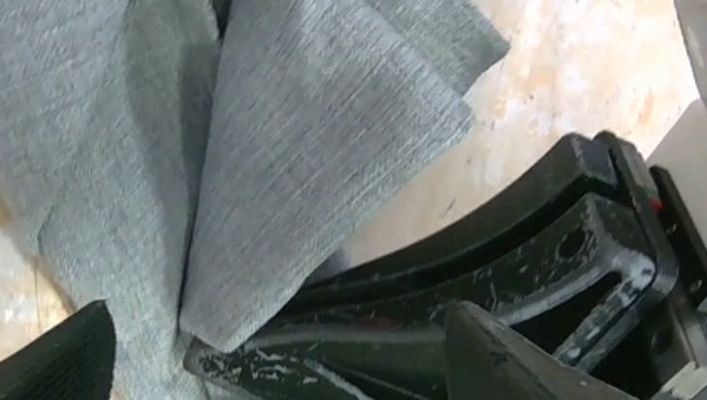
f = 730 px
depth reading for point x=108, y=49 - 15.9cm.
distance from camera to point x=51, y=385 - 10.1cm.
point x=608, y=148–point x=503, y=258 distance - 4.2cm.
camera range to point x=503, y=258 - 17.7cm.
